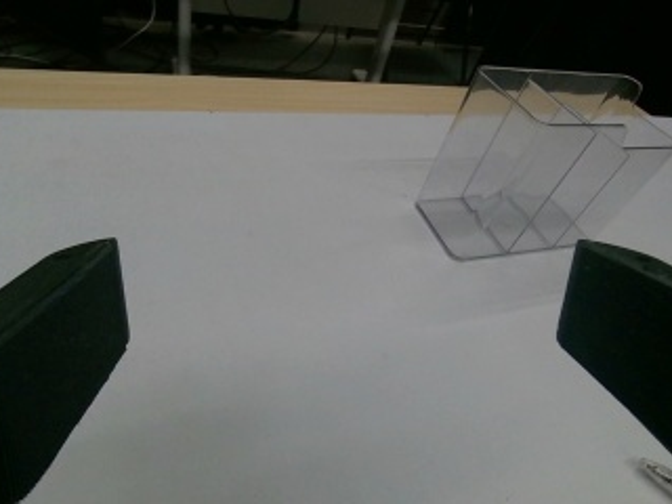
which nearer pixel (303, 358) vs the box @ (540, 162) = pixel (303, 358)
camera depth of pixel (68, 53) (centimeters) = 147
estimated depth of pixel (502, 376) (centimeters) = 25
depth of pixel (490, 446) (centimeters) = 22
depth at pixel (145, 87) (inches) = 15
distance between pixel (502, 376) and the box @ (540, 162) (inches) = 5
